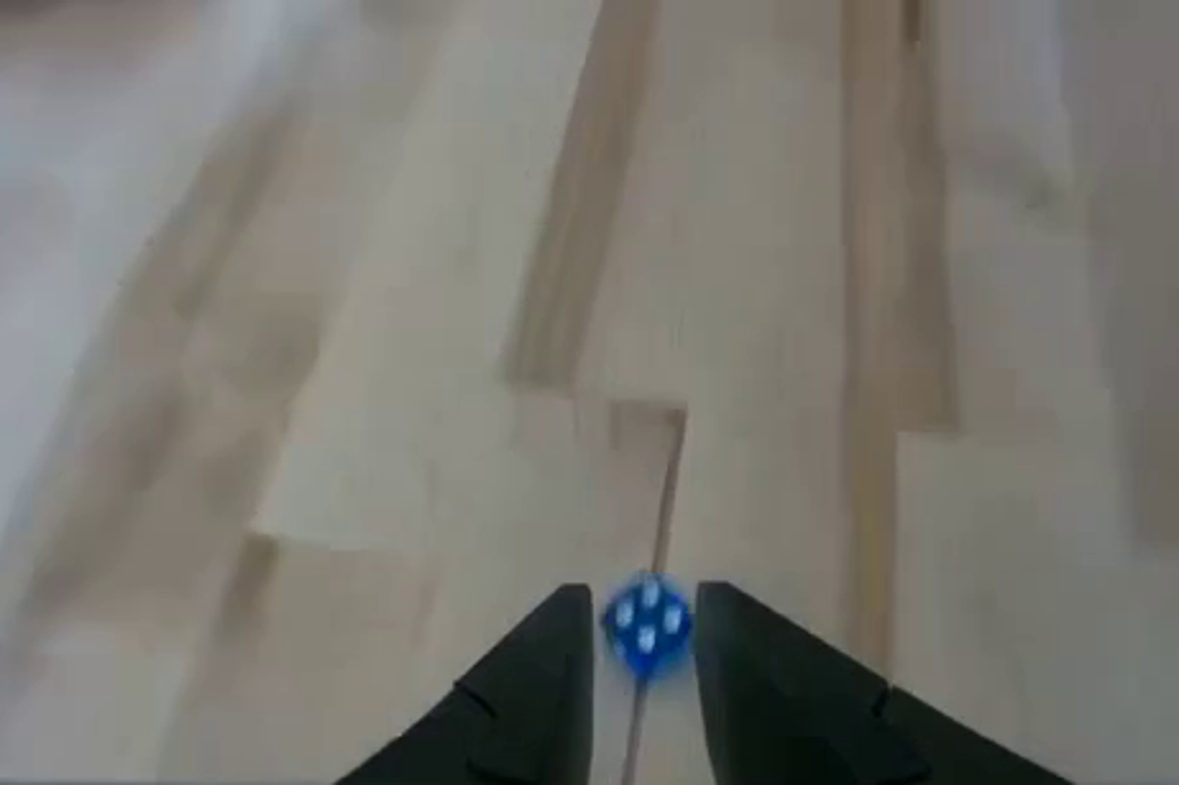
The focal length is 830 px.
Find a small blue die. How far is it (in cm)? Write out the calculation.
Position in the image: (648, 614)
Edges: (614, 650), (683, 597)
Apparent size = √((683 − 614)² + (650 − 597)²) = 87 px
Actual size ≈ 1.6 cm
Distance = focal length × actual size / apparent size = 830 × 1.6 / 87 = 15.3 cm
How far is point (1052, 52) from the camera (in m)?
0.226
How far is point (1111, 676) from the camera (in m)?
0.147
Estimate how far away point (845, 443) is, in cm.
17.3
